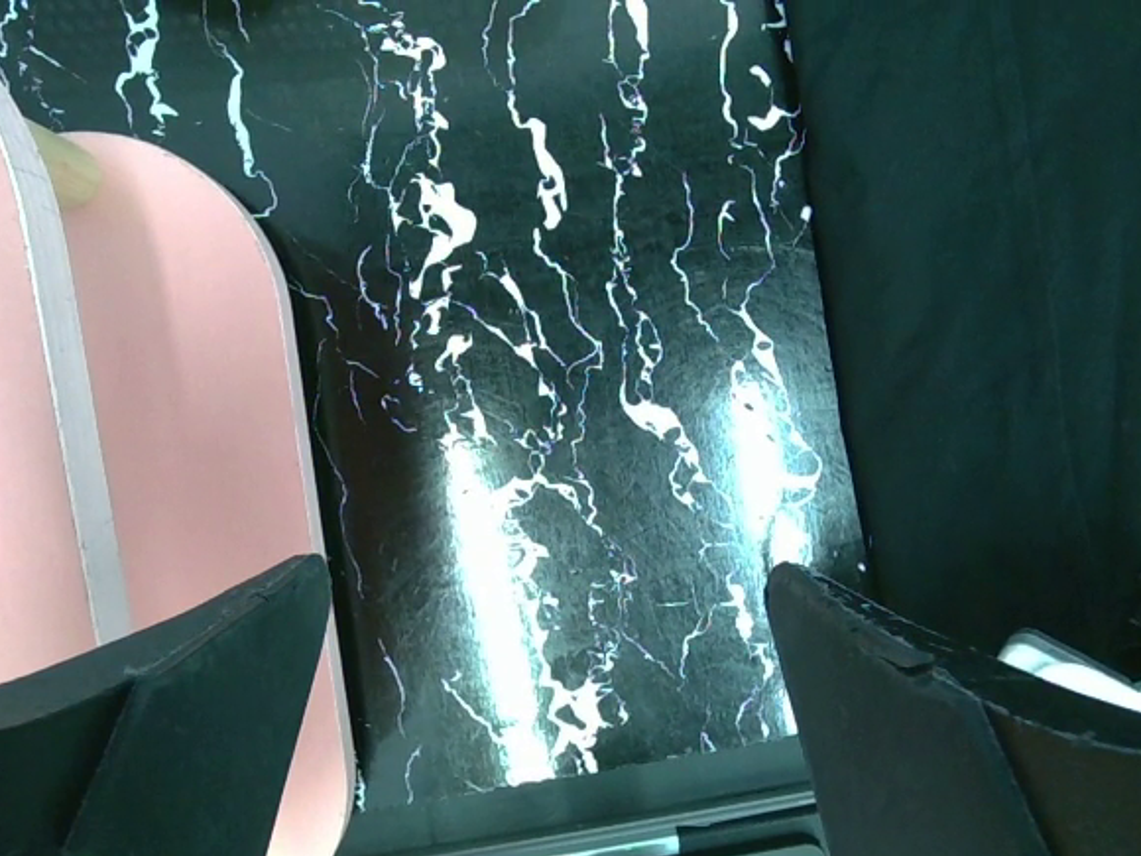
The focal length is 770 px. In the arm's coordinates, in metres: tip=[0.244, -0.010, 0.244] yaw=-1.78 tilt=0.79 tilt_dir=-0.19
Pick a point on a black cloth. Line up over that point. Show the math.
Black cloth: at (994, 152)
Where the gripper would land: (563, 484)
Offset right in the image ~ 0.203 m
Offset up in the image ~ 0.162 m
Image right, in the arm's axes = (cos(yaw), sin(yaw)) = (cos(-1.78), sin(-1.78)) = (-0.208, -0.978)
Image up, in the arm's axes = (-sin(yaw), cos(yaw)) = (0.978, -0.208)
Move = offset right * image right + offset up * image up = 0.203 * (-0.208, -0.978) + 0.162 * (0.978, -0.208) = (0.116, -0.232) m
Goal = tip + move = (0.244, -0.010) + (0.116, -0.232) = (0.360, -0.242) m
Distance to move = sqrt(0.116**2 + (-0.232)**2) = 0.259 m
Lined up before moving (within 0.02 m)? 0.259 >= 0.02, so no
